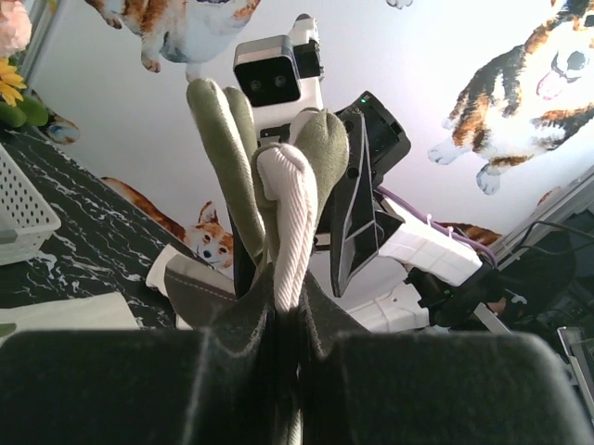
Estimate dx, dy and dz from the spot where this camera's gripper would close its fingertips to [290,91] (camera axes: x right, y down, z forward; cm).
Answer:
(0.1, -11.5, 11.2)

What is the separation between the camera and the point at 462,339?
0.034 m

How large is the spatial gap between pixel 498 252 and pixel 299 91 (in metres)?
0.650

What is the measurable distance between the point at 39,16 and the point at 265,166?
0.887 metres

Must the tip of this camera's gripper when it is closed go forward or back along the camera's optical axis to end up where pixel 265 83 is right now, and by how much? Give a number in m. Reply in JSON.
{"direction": "forward", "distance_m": 0.108}

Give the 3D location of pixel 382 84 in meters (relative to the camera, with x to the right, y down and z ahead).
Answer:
(0.176, -0.267, 0.686)

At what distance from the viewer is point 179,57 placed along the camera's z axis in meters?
0.739

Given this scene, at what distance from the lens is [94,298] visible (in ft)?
1.827

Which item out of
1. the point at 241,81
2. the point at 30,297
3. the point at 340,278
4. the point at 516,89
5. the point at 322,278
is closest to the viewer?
the point at 340,278

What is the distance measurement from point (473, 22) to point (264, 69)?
569 mm

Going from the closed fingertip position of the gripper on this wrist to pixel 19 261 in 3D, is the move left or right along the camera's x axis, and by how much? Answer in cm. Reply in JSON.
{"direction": "left", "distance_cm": 39.1}

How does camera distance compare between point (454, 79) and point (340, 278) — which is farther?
point (454, 79)

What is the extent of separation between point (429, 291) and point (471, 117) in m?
0.362

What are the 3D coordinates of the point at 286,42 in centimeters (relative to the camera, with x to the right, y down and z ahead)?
(-0.2, -12.4, 24.3)

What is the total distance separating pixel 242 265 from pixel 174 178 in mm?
677

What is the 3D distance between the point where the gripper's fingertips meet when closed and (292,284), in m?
0.044

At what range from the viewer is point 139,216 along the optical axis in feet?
2.556

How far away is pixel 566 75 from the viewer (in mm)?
635

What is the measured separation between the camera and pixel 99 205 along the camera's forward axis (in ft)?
2.369

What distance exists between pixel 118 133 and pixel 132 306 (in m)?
0.429

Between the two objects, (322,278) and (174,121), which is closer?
(174,121)

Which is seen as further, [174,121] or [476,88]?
[174,121]

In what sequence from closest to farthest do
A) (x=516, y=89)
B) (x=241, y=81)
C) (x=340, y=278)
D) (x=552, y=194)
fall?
(x=340, y=278) < (x=241, y=81) < (x=516, y=89) < (x=552, y=194)

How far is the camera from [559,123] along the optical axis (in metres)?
0.660

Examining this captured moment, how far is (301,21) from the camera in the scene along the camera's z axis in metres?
0.256

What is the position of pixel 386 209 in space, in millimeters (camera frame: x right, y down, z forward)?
(107, -18, 403)

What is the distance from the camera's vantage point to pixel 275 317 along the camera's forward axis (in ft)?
0.319
